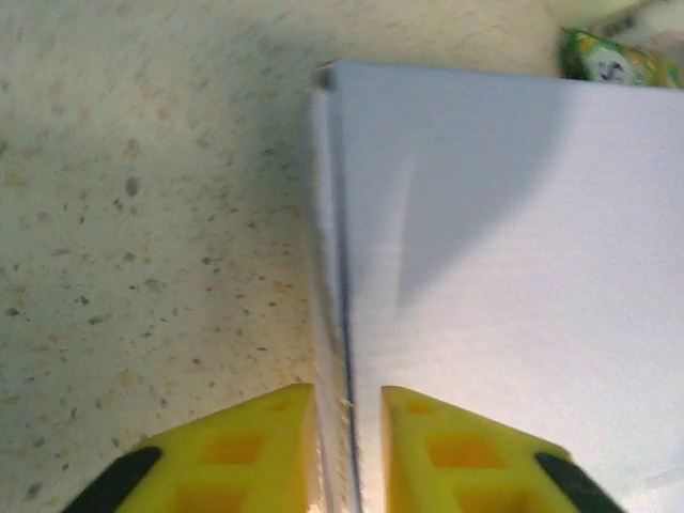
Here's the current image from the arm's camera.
Prompt: how far away is point (x=620, y=216) from the camera in this shot
Report lengths in centimeters. A rough figure will do. Answer in a sentence.
Response: I'd say 13 centimetres.

Prompt: Which one is less deep in the scene, point (x=548, y=151) or point (x=428, y=324)? Tell me briefly.
Response: Should be point (x=428, y=324).

Prompt: Depth of point (x=543, y=212) from the viewer in centimeters? A rough figure will do. Tell me briefly.
Response: Somewhere near 12 centimetres.

Prompt: How far away does point (x=60, y=55) sit from the point where this was shot in centimeters? A rough figure will do. Tell me briefly.
Response: Roughly 11 centimetres.

